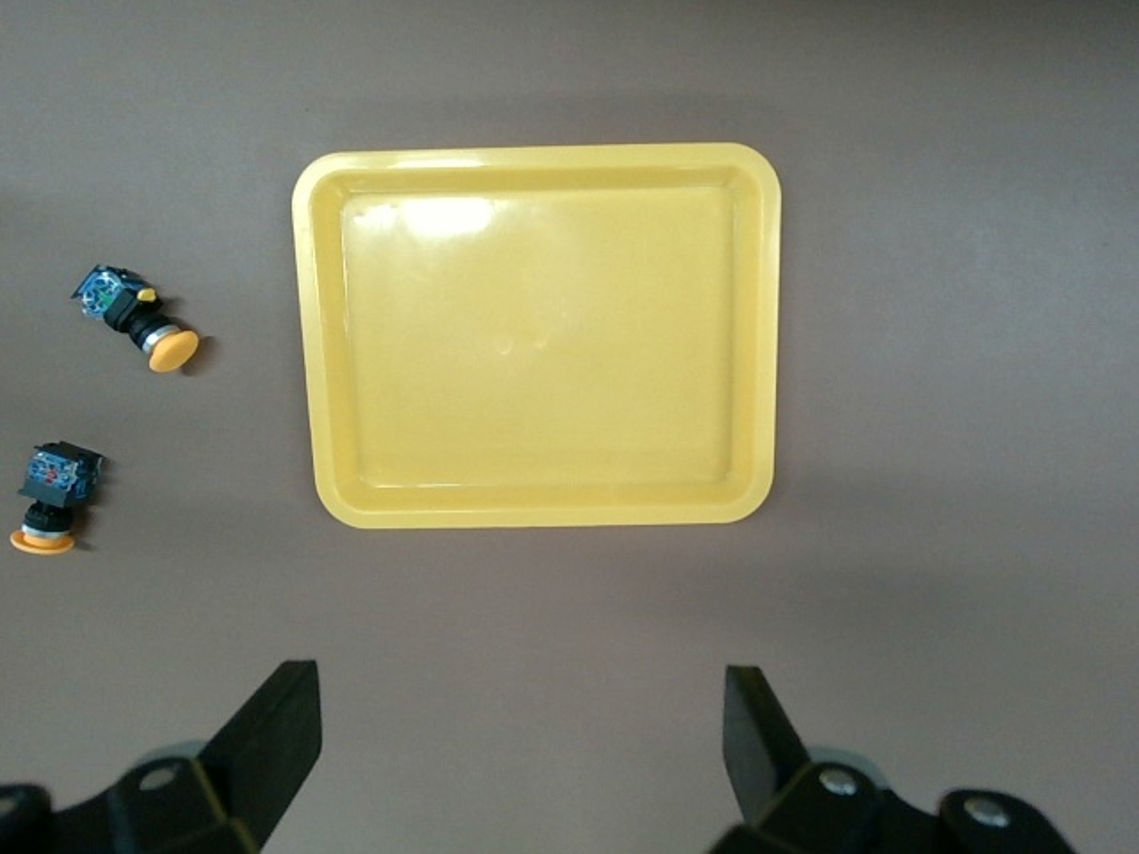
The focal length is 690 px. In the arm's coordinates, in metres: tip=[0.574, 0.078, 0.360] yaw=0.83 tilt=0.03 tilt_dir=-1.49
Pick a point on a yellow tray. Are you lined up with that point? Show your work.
Yellow tray: at (540, 324)
Going straight down, the gripper lands at: (566, 441)
Error right in the picture ≈ -0.017 m
Error up in the picture ≈ 0.088 m
Picture right, in the arm's axes = (cos(yaw), sin(yaw)) = (cos(0.83), sin(0.83)) = (0.675, 0.738)
Picture up, in the arm's axes = (-sin(yaw), cos(yaw)) = (-0.738, 0.675)
Move = error right × picture right + error up × picture up = -0.017 × (0.675, 0.738) + 0.088 × (-0.738, 0.675) = (-0.076, 0.047) m
New position = tip + move = (0.574, 0.078) + (-0.076, 0.047) = (0.498, 0.125) m
Length of the move = √((-0.076)² + 0.047²) = 0.089 m
Lined up (within 0.02 m)? 0.089 ≥ 0.02, so no
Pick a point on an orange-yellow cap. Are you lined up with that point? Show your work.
Orange-yellow cap: at (175, 347)
Going straight down, the gripper lands at: (566, 441)
Error right in the picture ≈ -0.278 m
Error up in the picture ≈ 0.075 m
Picture right, in the arm's axes = (cos(yaw), sin(yaw)) = (cos(0.83), sin(0.83)) = (0.675, 0.738)
Picture up, in the arm's axes = (-sin(yaw), cos(yaw)) = (-0.738, 0.675)
Move = error right × picture right + error up × picture up = -0.278 × (0.675, 0.738) + 0.075 × (-0.738, 0.675) = (-0.243, -0.155) m
New position = tip + move = (0.574, 0.078) + (-0.243, -0.155) = (0.331, -0.077) m
Length of the move = √((-0.243)² + (-0.155)²) = 0.288 m
Lined up (within 0.02 m)? 0.288 ≥ 0.02, so no
